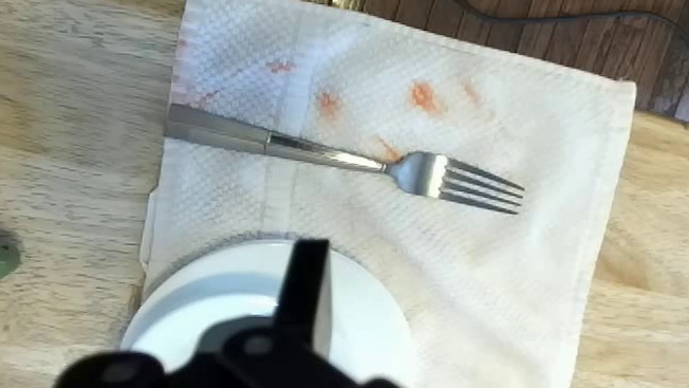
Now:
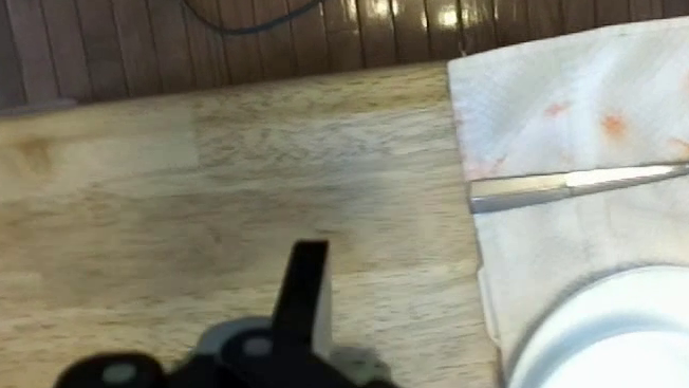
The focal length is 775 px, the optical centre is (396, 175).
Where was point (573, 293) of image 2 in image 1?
[234, 244]
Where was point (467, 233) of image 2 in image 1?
[153, 152]
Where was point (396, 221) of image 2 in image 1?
[84, 115]
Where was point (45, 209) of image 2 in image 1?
out of view
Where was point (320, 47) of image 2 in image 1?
out of view
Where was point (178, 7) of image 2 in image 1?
out of view
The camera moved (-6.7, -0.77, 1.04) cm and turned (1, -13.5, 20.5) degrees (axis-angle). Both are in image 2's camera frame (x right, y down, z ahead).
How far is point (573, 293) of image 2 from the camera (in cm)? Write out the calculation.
Match in image 1: (234, 244)
Lens distortion: small
Without the rotation = (234, 244) rotated by (-1, 13.5, -20.5) degrees = (451, 276)
Parallax in x = 451 - 573 = -122 px
Pixels from centre = 451 - 396 = 55 px
Depth = (focal length * move right - pixels from centre * move ahead) / parallax = (775 * (-6.7) - 55 * 1.04) / (-122) = (-5192.5 - 57.2) / (-122) = -5249.7 / (-122) = 43.0 cm
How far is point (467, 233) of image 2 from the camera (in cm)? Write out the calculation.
Match in image 1: (153, 152)
Lens distortion: small
Without the rotation = (153, 152) rotated by (-1, 13.5, -20.5) degrees = (349, 217)
Parallax in x = 349 - 467 = -118 px
Pixels from centre = 349 - 396 = -47 px
Depth = (focal length * move right - pixels from centre * move ahead) / parallax = (775 * (-6.7) - (-47) * 1.04) / (-118) = (-5192.5 - (-48.88)) / (-118) = -5143.62 / (-118) = 43.6 cm
